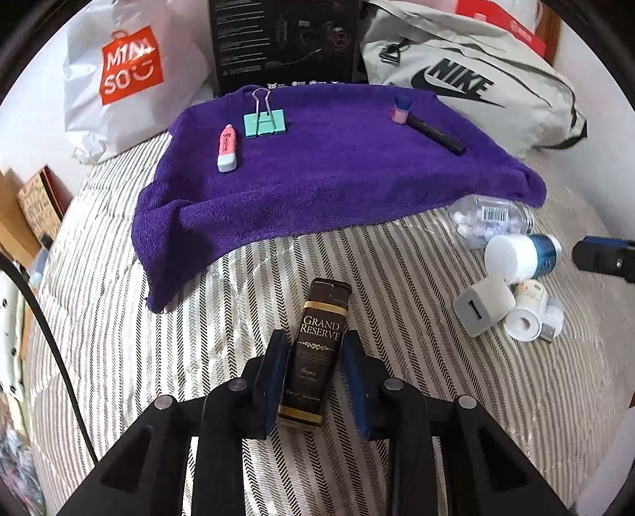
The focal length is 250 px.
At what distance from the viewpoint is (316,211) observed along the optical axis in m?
0.150

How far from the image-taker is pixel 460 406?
57 millimetres

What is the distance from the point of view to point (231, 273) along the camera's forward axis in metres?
0.147

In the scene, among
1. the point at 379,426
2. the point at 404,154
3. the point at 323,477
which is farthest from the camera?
the point at 404,154

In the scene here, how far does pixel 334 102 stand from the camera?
272mm

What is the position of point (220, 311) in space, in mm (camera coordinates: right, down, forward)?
(-56, 30, 132)

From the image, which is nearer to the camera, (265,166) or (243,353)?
(243,353)

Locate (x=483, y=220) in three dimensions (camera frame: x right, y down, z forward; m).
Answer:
(0.115, -0.028, 0.143)

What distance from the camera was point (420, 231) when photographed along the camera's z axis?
0.557 ft

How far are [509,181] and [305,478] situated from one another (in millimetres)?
276

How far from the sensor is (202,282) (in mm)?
143

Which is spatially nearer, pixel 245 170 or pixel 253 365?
pixel 253 365

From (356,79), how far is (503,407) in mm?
466

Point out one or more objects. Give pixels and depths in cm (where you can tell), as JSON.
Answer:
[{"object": "black carton", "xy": [286, 40]}, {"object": "pink eraser", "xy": [228, 150], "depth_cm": 19.8}, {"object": "white Miniso bag", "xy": [129, 72]}, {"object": "teal binder clip", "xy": [265, 121], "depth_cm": 22.7}, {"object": "clear bottle", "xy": [494, 221]}, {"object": "white charger cube", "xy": [482, 305], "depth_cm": 11.2}]

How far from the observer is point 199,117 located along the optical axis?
22.9 centimetres

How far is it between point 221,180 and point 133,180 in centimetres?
12.7

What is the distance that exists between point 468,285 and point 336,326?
0.322 feet

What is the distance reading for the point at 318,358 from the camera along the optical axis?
0.110m
